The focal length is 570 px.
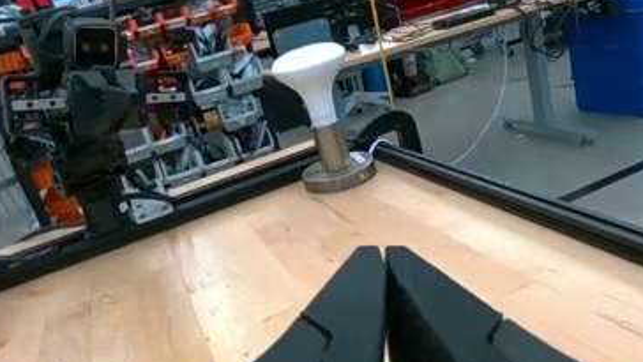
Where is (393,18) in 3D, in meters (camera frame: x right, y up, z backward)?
(0.414, 0.942, -3.310)

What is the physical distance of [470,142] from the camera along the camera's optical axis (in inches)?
130.10

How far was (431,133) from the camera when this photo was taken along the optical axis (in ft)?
11.908

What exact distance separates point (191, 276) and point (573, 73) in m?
3.213

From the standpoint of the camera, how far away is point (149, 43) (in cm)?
231.7

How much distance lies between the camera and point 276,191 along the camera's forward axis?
78.8cm

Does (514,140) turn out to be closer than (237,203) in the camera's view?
No

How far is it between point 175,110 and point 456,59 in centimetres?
292.3

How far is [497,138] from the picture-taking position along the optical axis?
10.858 feet

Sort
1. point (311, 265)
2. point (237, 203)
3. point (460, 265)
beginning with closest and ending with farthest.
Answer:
point (460, 265) → point (311, 265) → point (237, 203)

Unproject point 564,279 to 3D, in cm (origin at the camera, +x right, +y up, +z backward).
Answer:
(17.8, -7.2, -42.0)

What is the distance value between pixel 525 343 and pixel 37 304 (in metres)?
0.663

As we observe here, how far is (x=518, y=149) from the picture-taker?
10.117 ft

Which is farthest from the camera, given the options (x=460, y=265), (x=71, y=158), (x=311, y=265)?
(x=71, y=158)

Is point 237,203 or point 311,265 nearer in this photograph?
point 311,265

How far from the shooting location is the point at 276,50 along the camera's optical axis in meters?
2.451

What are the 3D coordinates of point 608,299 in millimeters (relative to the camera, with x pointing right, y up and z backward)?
(194, -80, -387)

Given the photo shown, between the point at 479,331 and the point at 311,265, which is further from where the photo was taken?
the point at 311,265

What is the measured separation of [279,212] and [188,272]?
143 mm

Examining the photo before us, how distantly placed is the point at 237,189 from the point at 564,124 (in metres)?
2.887

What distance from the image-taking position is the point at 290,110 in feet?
9.683

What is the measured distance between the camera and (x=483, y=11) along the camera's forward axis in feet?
8.973

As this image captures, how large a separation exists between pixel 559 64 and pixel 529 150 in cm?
117.4
